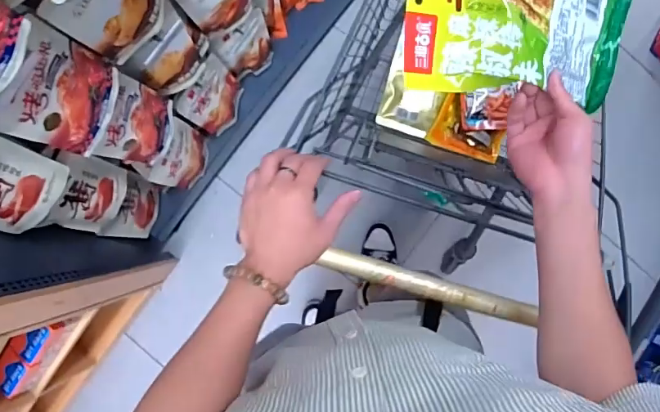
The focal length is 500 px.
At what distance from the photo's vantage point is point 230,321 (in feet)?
1.584

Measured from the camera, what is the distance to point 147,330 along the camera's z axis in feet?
5.323

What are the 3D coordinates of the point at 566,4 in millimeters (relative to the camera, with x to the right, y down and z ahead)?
(247, -200, 445)

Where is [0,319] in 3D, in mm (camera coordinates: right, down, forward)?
(-507, 190, 650)

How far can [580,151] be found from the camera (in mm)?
441

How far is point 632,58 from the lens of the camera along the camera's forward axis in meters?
1.586

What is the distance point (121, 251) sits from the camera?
1.393 metres

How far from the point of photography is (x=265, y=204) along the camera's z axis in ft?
1.701

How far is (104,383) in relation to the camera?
5.277 ft

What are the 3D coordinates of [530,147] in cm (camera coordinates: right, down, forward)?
(20.0, -5.4, 47.1)

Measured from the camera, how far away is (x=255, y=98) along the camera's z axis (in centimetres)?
140.7

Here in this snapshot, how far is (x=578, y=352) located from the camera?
1.353ft
